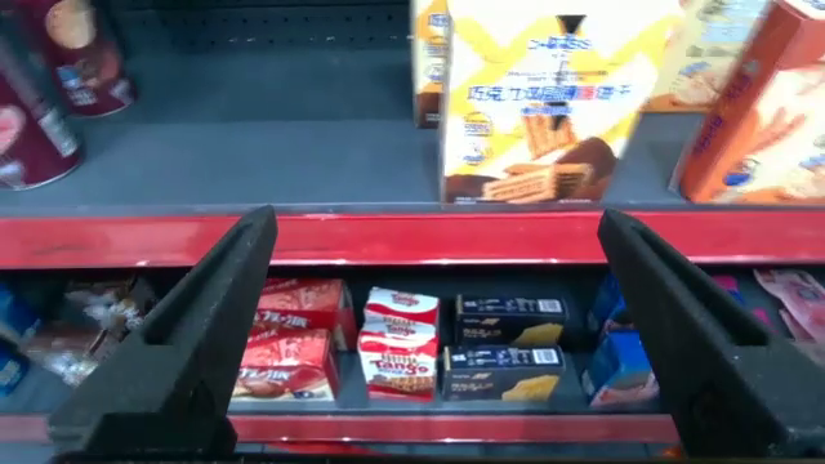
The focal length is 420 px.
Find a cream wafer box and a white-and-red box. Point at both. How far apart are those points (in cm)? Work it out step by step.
Cream wafer box: pixel (548, 97), depth ≈ 24.6 cm
White-and-red box: pixel (397, 342), depth ≈ 54.9 cm
Difference in the image plane ≈ 24.5 cm
Depth difference = 54.9 − 24.6 = 30.3 cm
Total distance = √(difference in the image plane² + depth difference²) = √(24.5² + 30.3²) = 39.0 cm
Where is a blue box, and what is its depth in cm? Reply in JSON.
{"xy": [625, 362], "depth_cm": 53.8}
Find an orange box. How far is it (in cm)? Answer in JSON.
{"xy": [761, 103], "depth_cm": 25.7}
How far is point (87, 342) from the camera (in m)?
0.562
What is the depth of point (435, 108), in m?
0.376
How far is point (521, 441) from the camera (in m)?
0.631
